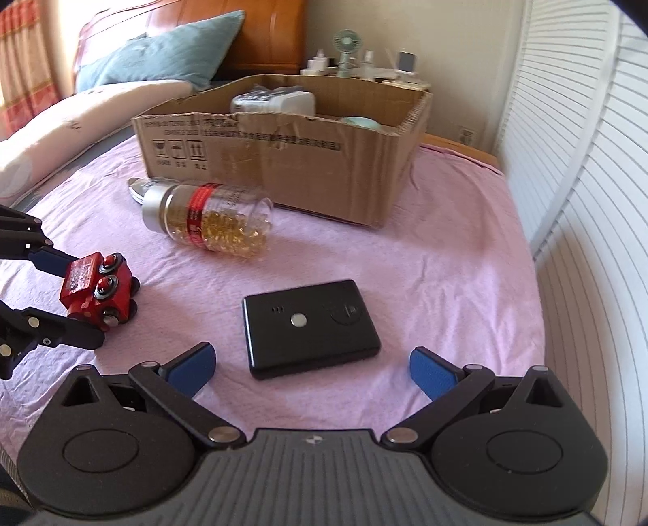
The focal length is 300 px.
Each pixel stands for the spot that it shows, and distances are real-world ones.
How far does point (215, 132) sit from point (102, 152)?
61.2cm

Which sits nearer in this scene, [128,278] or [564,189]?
[128,278]

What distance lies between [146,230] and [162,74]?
1.032 m

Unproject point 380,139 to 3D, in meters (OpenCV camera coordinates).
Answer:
(0.040, -0.085, 0.167)

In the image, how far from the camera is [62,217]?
24.7cm

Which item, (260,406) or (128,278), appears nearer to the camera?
(260,406)

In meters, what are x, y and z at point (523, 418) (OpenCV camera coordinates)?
(0.048, 0.033, 0.052)

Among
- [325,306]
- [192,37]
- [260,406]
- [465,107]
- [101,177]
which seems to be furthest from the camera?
[465,107]

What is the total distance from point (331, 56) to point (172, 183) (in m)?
1.206

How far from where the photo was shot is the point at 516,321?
6.38 inches

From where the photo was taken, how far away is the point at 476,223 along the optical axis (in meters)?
0.237

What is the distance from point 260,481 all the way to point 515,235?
0.922 feet

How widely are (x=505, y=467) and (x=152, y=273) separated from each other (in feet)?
0.709

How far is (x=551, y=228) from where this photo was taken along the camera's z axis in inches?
17.62

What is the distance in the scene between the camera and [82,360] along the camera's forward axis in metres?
0.140

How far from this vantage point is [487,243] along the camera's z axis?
0.712 ft

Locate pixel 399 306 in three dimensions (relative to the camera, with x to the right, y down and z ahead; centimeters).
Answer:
(5.1, 1.7, 17.8)

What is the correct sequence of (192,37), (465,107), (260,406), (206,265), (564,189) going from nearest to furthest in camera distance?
(260,406) < (206,265) < (564,189) < (192,37) < (465,107)

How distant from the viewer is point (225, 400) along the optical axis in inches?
5.29

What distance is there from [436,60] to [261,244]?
123.2 centimetres

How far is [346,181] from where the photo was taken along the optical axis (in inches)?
7.76

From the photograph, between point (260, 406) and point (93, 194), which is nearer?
point (260, 406)

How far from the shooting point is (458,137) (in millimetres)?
1115
